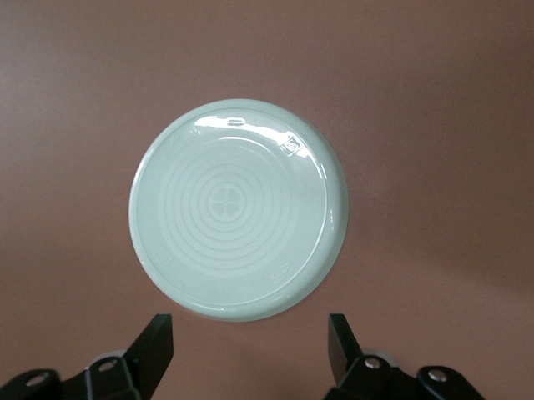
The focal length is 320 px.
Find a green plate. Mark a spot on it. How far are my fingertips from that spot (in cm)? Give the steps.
Where the fingertips would meet: at (249, 325), depth ≈ 16.4 cm
Green plate: at (239, 210), depth ≈ 24.2 cm
Forward = object depth - fingertip depth = 24.2 - 16.4 = 7.8 cm
Right of the fingertips ≈ -1.3 cm
Down from the fingertips ≈ -5.7 cm
Distance = √(forward² + right² + down²) = √(7.8² + (-1.3)² + (-5.7)²) = 9.7 cm
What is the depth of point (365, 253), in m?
0.24
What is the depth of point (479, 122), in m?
0.24
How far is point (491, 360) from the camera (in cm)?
21.2
